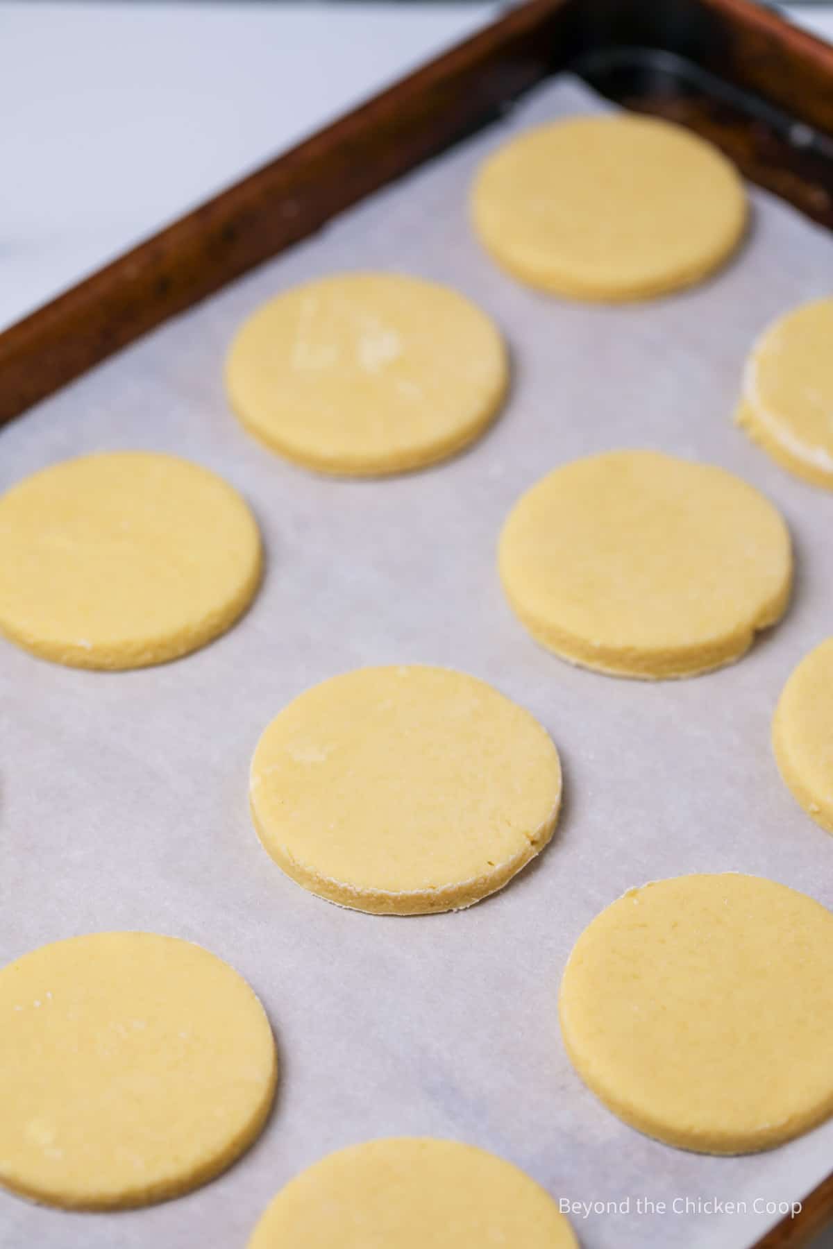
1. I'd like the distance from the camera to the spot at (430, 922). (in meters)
0.460 m
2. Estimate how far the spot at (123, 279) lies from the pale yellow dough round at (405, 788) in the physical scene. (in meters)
0.147 m
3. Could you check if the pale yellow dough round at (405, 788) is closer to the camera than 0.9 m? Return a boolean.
true
